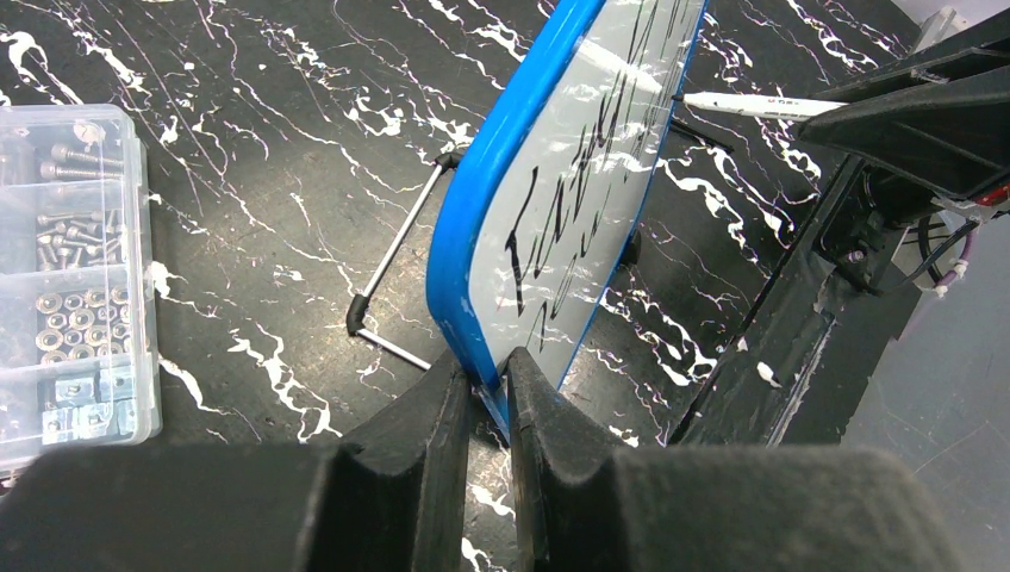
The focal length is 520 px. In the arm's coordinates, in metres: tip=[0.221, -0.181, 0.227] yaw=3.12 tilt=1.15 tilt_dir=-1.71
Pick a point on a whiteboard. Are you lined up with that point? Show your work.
Whiteboard: pixel (604, 36)
Spot straight below the gripper: (487, 352)
Offset right in the picture: about 0.005 m
Offset up in the picture: about 0.051 m
Picture right, in the arm's axes = (cos(yaw), sin(yaw)) = (cos(3.12), sin(3.12)) = (-1.000, 0.022)
Picture up, in the arm's axes = (-sin(yaw), cos(yaw)) = (-0.022, -1.000)
Move = offset right * picture right + offset up * picture up = 0.005 * (-1.000, 0.022) + 0.051 * (-0.022, -1.000) = (-0.006, -0.051) m
New position = tip + move = (0.221, -0.181) + (-0.006, -0.051) = (0.215, -0.232) m
Length of the move = sqrt((-0.006)^2 + (-0.051)^2) = 0.051 m
Lined up (within 0.02 m)? 0.051 >= 0.02, so no
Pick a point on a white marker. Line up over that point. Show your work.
White marker: pixel (755, 106)
Spot straight below the gripper: (487, 352)
Offset right in the picture: about 0.146 m
Offset up in the picture: about 0.134 m
Picture right, in the arm's axes = (cos(yaw), sin(yaw)) = (cos(3.12), sin(3.12)) = (-1.000, 0.022)
Picture up, in the arm's axes = (-sin(yaw), cos(yaw)) = (-0.022, -1.000)
Move = offset right * picture right + offset up * picture up = 0.146 * (-1.000, 0.022) + 0.134 * (-0.022, -1.000) = (-0.149, -0.131) m
New position = tip + move = (0.221, -0.181) + (-0.149, -0.131) = (0.072, -0.312) m
Length of the move = sqrt((-0.149)^2 + (-0.131)^2) = 0.198 m
Lined up before moving (within 0.02 m)? 0.198 >= 0.02, so no
